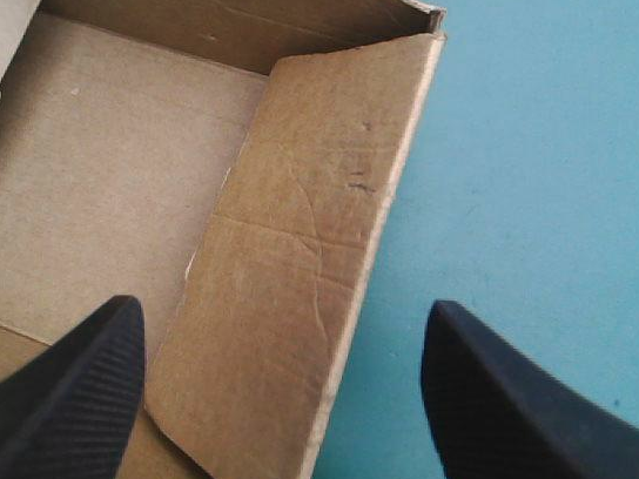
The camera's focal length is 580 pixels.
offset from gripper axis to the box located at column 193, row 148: Left: 0.049 m / down: 0.022 m
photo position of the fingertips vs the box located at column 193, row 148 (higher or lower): Lower
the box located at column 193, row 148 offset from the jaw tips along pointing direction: 0.207 m
